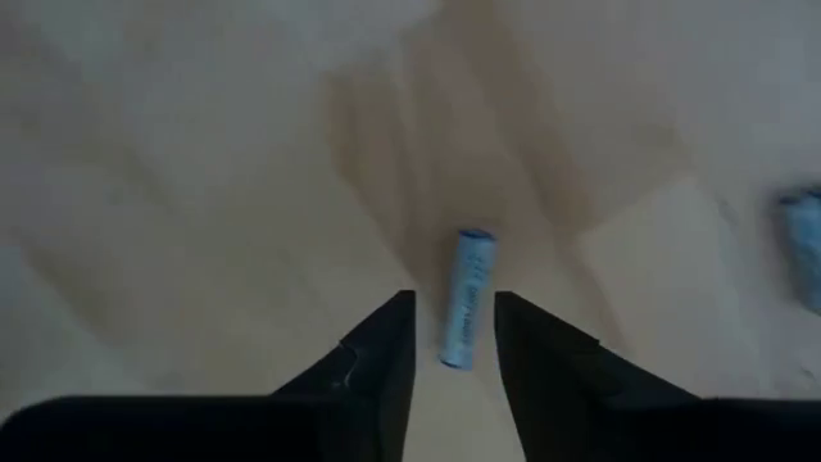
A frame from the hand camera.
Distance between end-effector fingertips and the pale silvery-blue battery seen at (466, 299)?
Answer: 0.020 m
